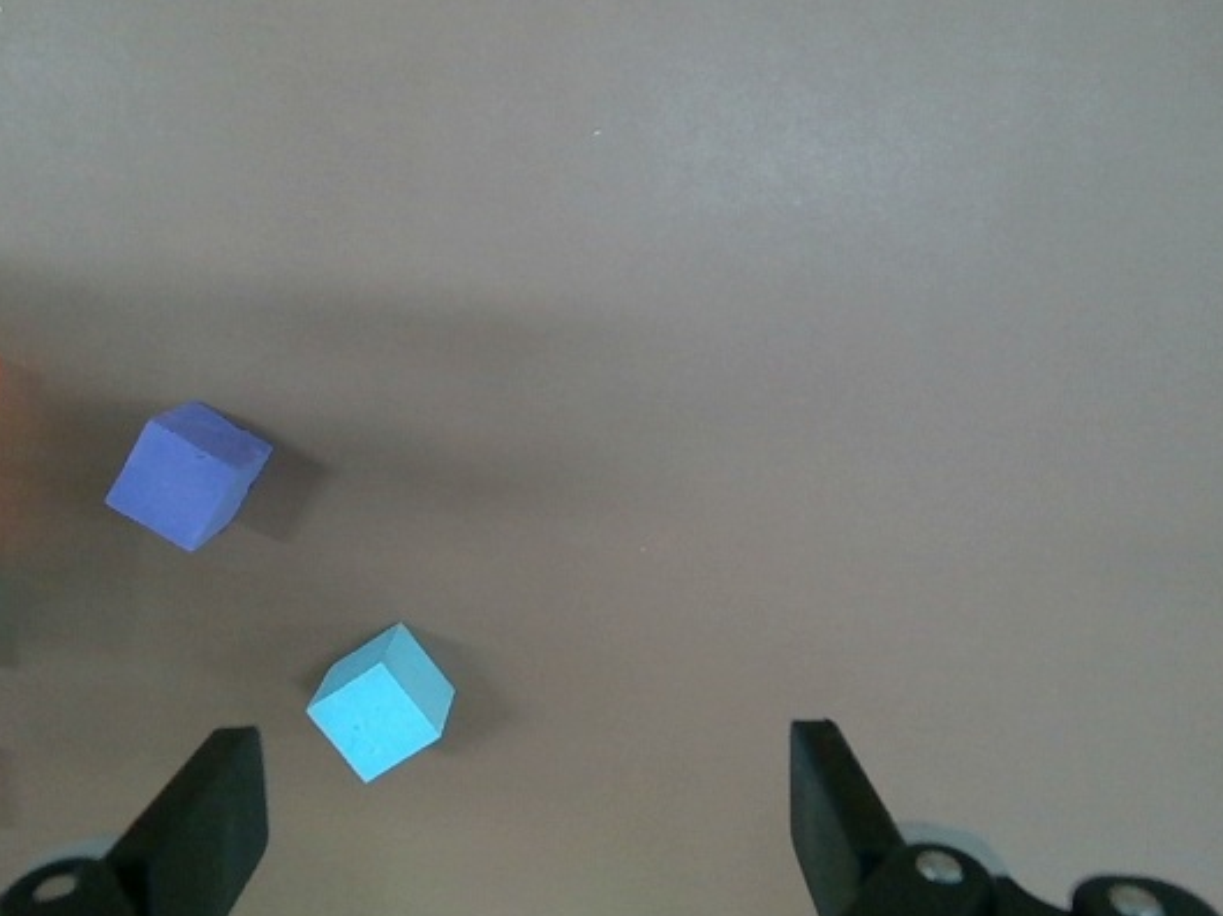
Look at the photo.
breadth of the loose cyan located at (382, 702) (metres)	0.080
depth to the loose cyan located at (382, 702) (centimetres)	54.0
